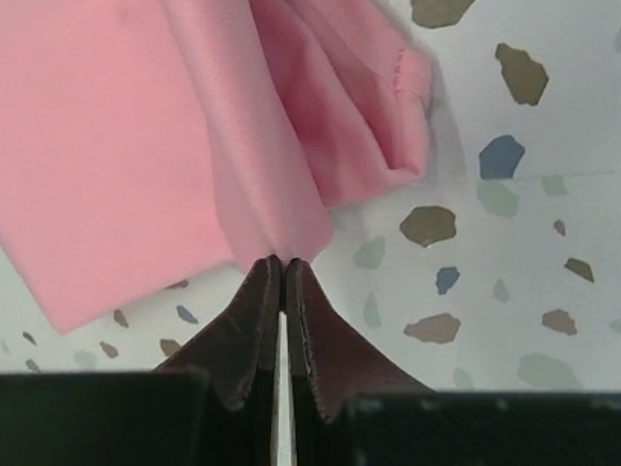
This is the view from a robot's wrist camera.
Measured from the camera, pixel [106, 203] is 23.2 cm away.
The depth at pixel [597, 356] is 19.7 cm.
Relative to the camera, pixel [215, 374] sits at a depth of 8.0 cm.
The distance from the camera to pixel [315, 357] is 8.6 cm.
